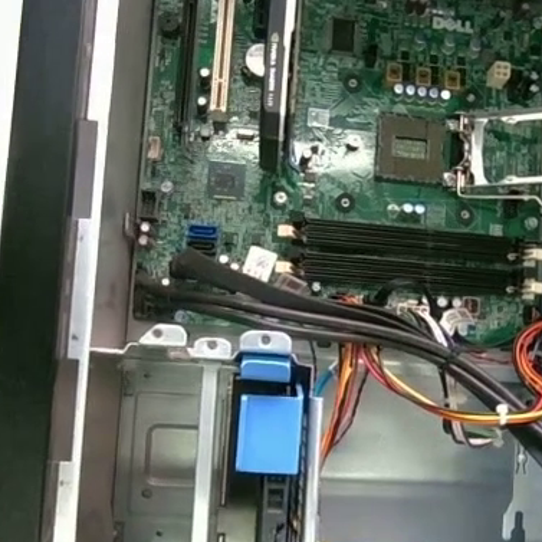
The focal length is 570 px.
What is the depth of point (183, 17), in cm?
33.1
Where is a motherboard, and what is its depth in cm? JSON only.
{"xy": [306, 151], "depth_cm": 33.2}
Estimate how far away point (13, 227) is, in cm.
17.0
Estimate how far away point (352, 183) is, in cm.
34.4
